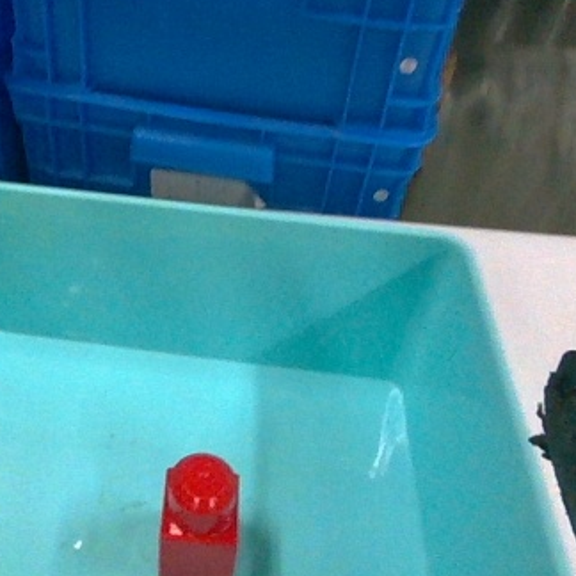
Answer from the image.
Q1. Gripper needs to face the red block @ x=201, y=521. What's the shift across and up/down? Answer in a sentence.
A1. The gripper is lined up with the red block @ x=201, y=521 once it moves 0.4 centimeters left and 17.2 centimeters down.

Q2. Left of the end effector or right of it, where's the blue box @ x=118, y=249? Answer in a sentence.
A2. To grasp the blue box @ x=118, y=249, the jaws have to slide left.

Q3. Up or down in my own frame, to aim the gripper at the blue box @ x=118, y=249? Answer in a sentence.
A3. In gripper coordinates, pointing straight at the blue box @ x=118, y=249 requires the gripper to move down.

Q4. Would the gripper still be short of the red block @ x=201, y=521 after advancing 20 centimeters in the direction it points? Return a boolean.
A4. false

